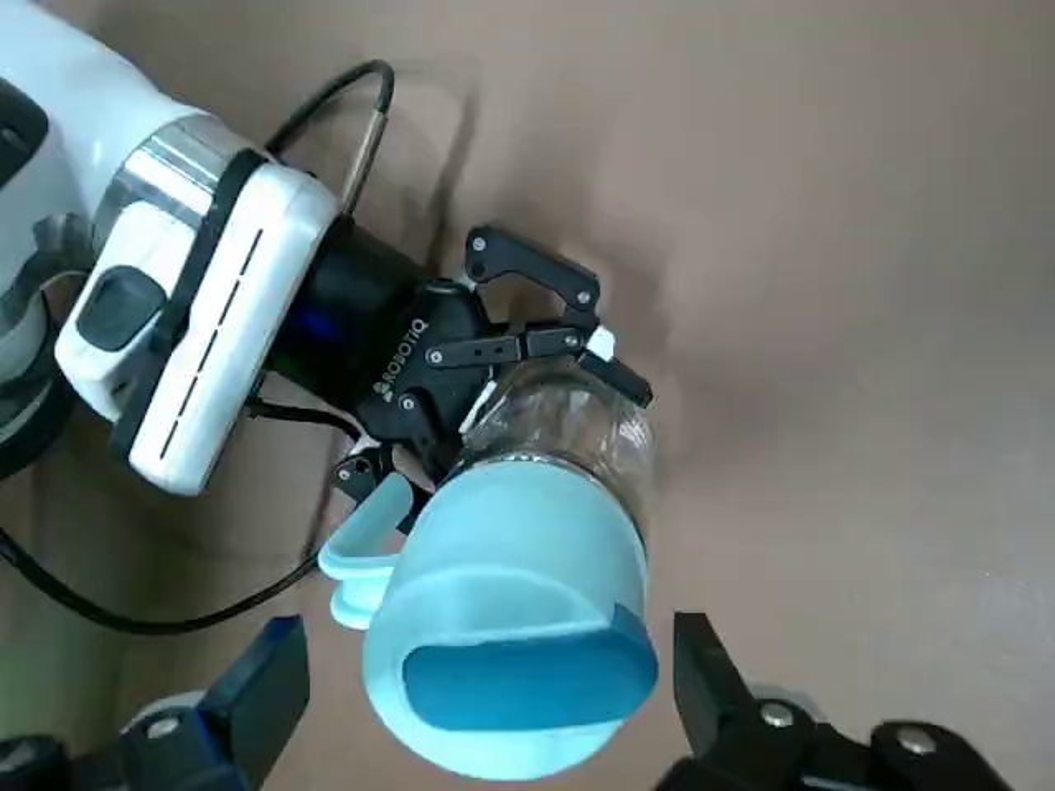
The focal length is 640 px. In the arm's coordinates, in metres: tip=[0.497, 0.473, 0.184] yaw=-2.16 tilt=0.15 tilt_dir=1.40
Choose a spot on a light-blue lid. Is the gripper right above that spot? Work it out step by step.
Light-blue lid: pixel (503, 635)
Spot straight below the gripper: (494, 621)
Offset right in the image ≈ 0.007 m
Offset up in the image ≈ 0.012 m, after correcting for the viewing angle (in raw pixels, the point is below the landing spot)
Image right, in the arm's axes = (cos(yaw), sin(yaw)) = (cos(-2.16), sin(-2.16)) = (-0.556, -0.831)
Image up, in the arm's axes = (-sin(yaw), cos(yaw)) = (0.831, -0.556)
Move = offset right × image right + offset up × image up = 0.007 × (-0.556, -0.831) + 0.012 × (0.831, -0.556) = (0.006, -0.012) m
Goal = tip + move = (0.497, 0.473) + (0.006, -0.012) = (0.503, 0.461) m
Length of the move = √(0.006² + (-0.012)²) = 0.013 m
Lined up (within 0.02 m)? 0.013 < 0.02, so yes
